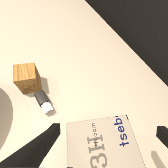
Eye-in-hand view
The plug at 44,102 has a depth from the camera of 15.2 centimetres.
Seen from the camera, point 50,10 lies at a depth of 37.0 centimetres.
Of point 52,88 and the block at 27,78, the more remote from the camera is point 52,88.
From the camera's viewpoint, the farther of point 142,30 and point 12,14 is point 12,14.
